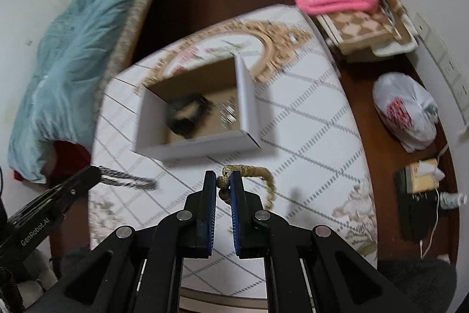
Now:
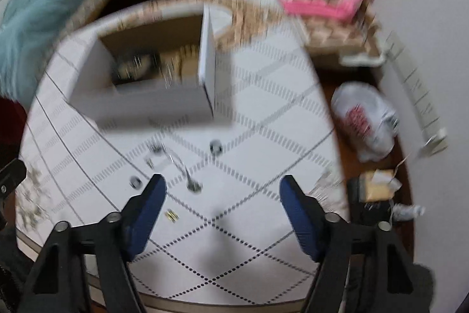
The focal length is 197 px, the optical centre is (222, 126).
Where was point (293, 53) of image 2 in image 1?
[324, 74]
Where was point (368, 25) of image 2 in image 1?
[393, 10]
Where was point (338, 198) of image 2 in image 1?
[368, 207]
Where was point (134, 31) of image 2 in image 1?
[178, 78]
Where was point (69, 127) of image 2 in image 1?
[136, 164]
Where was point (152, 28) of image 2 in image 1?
[194, 74]
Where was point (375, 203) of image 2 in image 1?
[422, 193]
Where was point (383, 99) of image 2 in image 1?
[420, 87]
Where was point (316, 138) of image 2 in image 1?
[348, 155]
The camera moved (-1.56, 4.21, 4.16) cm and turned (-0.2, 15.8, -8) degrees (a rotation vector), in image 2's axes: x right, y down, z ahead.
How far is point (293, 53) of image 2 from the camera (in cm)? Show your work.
Same point in image 1: (324, 74)
Lens distortion: too large to triangulate
Estimated depth ≈ 25.6 cm
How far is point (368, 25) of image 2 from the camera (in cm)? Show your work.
Same point in image 1: (393, 10)
Lens distortion: too large to triangulate
Estimated depth ≈ 52.6 cm
